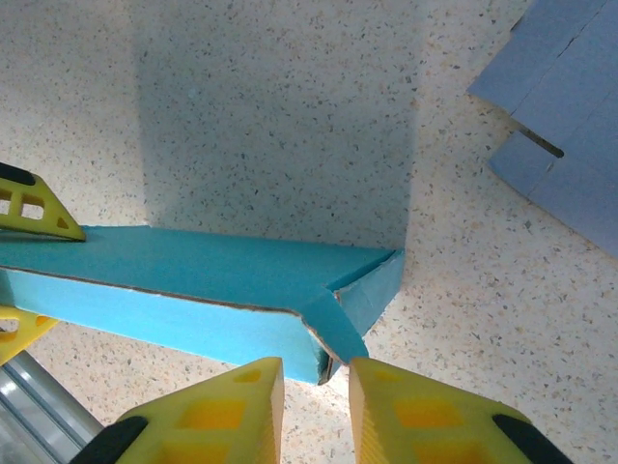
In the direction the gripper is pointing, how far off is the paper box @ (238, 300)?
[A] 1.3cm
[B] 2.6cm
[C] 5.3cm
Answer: [B] 2.6cm
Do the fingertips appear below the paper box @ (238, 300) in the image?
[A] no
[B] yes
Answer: [B] yes
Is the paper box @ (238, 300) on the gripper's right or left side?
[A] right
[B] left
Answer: [B] left
